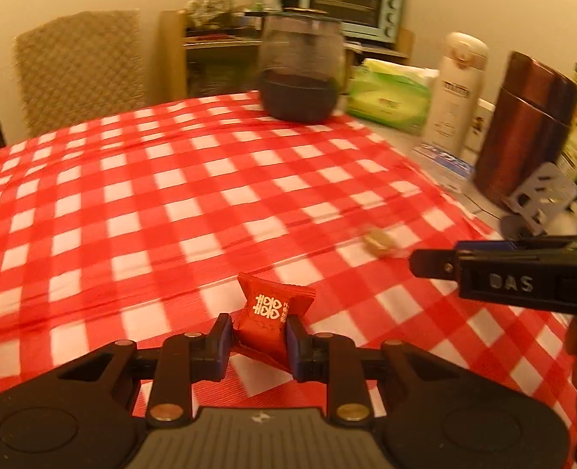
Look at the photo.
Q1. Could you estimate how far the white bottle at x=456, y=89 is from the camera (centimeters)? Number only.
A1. 35.2

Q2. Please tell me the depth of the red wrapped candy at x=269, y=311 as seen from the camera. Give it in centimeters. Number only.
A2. 14.3

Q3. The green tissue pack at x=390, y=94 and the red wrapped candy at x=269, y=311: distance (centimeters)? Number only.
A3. 45.5

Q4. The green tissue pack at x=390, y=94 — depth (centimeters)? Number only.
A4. 46.7

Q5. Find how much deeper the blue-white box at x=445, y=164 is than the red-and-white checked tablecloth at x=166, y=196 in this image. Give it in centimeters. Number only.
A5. 6.5

